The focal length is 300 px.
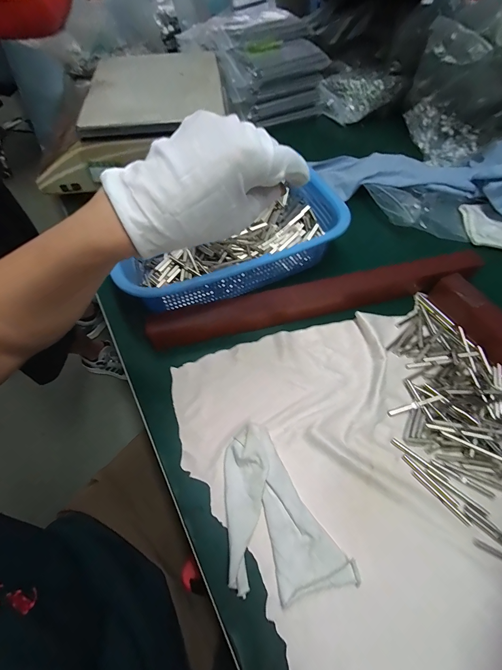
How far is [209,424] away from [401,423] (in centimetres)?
19.1

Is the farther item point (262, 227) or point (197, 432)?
point (262, 227)

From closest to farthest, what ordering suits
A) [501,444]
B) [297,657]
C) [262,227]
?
1. [297,657]
2. [501,444]
3. [262,227]

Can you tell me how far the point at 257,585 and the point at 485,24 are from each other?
3.075 feet

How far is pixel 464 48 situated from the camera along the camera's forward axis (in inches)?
19.39

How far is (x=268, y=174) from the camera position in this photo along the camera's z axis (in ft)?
0.605

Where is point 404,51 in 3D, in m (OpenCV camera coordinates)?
(0.301, -0.555, 0.586)

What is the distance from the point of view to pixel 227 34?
536 millimetres

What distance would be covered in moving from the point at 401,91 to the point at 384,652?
2.668 feet

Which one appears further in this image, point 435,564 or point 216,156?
point 435,564

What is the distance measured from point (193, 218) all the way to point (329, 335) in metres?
0.224

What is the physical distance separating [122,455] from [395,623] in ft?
1.381

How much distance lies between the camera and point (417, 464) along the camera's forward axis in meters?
0.278

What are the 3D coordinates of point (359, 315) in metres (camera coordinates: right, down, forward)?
(0.127, -0.022, 0.350)

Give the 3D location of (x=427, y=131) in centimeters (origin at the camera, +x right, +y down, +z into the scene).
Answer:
(30.1, -34.6, 51.1)

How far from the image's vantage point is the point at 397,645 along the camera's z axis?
8.62 inches

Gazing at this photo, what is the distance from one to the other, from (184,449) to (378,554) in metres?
0.187

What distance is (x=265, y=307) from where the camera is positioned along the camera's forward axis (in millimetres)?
348

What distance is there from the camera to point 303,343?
1.143 ft

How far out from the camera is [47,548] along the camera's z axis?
0.256 m

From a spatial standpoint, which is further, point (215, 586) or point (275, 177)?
point (215, 586)

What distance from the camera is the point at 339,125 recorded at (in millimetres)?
615

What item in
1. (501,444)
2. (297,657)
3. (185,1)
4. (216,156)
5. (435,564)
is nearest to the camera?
(216,156)
